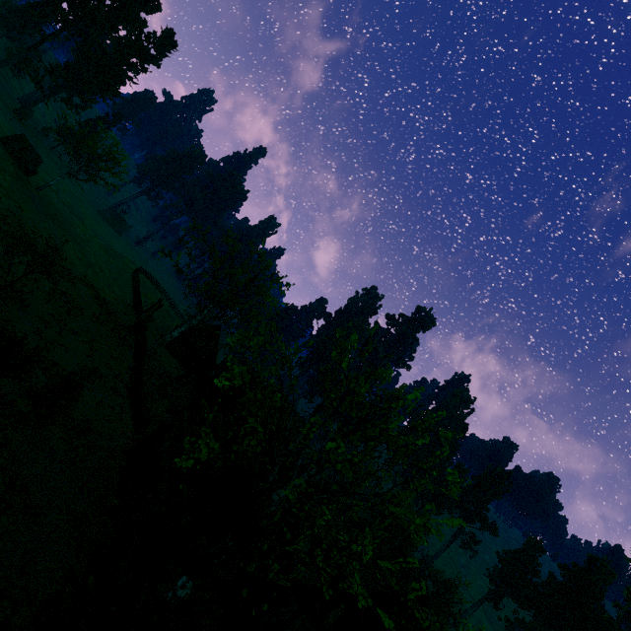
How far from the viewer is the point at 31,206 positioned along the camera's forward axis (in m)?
30.6

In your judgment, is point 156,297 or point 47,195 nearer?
point 47,195

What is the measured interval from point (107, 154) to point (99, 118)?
44893mm

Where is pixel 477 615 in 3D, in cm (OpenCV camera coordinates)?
(3701, 6851, 7200)

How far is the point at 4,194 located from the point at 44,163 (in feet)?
123

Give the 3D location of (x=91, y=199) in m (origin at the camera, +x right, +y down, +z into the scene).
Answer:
(-53.68, -27.72, 75.50)

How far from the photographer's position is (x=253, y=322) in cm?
1116

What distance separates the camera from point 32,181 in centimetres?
3494

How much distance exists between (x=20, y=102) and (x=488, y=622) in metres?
151

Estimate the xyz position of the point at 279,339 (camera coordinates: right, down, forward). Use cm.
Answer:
(-164, 110, 1440)

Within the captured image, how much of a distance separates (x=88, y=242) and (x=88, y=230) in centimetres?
872

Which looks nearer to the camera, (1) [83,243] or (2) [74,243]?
(2) [74,243]

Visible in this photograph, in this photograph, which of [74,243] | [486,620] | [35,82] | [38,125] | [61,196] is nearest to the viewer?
[74,243]

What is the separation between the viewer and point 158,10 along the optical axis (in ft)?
176

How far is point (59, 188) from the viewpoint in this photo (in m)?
51.1

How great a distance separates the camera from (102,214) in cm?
7219

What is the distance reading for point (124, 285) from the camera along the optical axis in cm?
4575

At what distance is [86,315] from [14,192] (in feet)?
44.9

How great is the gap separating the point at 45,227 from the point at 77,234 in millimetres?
12003

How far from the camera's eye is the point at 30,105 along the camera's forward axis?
56.8 meters

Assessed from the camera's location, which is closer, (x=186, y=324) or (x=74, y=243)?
(x=186, y=324)

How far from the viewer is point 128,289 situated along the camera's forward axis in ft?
153

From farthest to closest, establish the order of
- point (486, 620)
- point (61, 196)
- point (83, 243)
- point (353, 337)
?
point (486, 620), point (61, 196), point (83, 243), point (353, 337)
